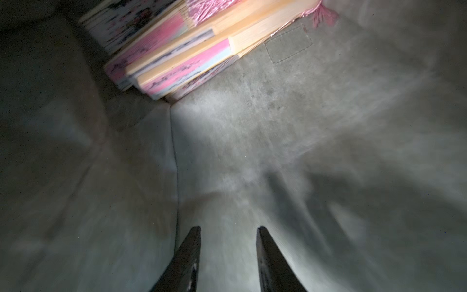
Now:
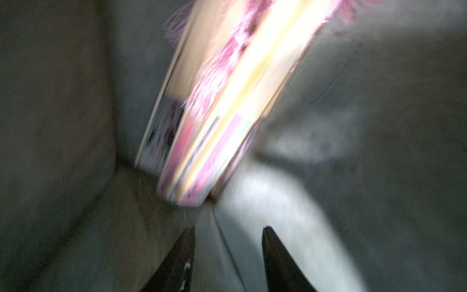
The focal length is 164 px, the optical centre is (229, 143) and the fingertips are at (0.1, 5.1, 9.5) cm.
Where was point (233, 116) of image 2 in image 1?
[224, 38]
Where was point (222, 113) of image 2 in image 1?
[217, 30]
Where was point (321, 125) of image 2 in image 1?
[273, 78]
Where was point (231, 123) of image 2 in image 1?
[218, 43]
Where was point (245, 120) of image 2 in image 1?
[228, 48]
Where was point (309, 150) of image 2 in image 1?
[261, 90]
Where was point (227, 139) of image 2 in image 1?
[210, 55]
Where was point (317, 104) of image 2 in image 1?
[276, 65]
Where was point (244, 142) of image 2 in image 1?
[216, 66]
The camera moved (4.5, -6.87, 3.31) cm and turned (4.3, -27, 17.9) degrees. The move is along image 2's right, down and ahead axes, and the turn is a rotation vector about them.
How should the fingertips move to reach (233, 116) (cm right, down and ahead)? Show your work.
In image 1: (224, 38)
Lens distortion: small, but non-square pixels can throw off triangulation
Estimated depth ≈ 14.4 cm
Right of the camera ≈ 0.4 cm
Down from the camera ≈ -2.2 cm
From the fingertips = (right, down, depth) - fingertips = (0.4, -2.2, 14.4) - (0.1, 5.1, 9.5) = (0.3, -7.3, 4.9) cm
Would the fingertips close on that exact spot? no
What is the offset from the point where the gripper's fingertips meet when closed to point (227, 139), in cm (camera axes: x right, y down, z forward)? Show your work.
In image 1: (210, 55)
Lens distortion: small, but non-square pixels can throw off triangulation
Estimated depth ≈ 15.6 cm
Right of the camera = (x - centre x) * depth / focal length = (227 - 229) * 15.6 / 164 = -0.2 cm
Down from the camera = (y - centre y) * depth / focal length = (139 - 143) * 15.6 / 164 = -0.4 cm
From the fingertips = (right, down, depth) - fingertips = (-0.2, -0.4, 15.6) - (0.1, 5.1, 9.5) = (-0.3, -5.5, 6.1) cm
Would the fingertips close on that exact spot? no
